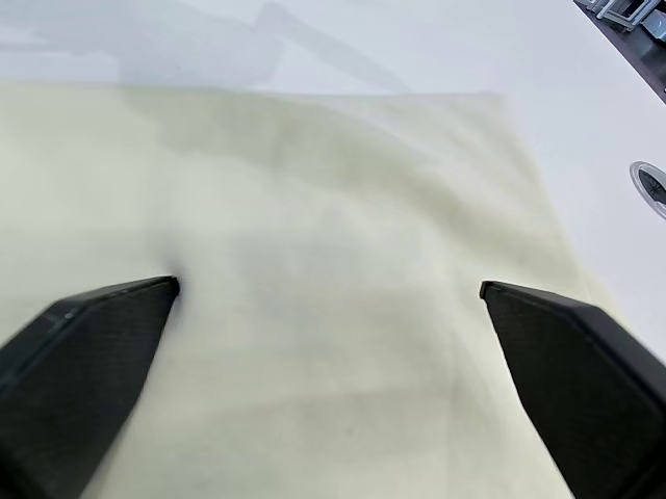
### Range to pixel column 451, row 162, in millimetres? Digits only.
150

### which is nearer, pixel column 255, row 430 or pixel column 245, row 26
pixel column 255, row 430

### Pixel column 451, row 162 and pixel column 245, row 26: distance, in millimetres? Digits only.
130

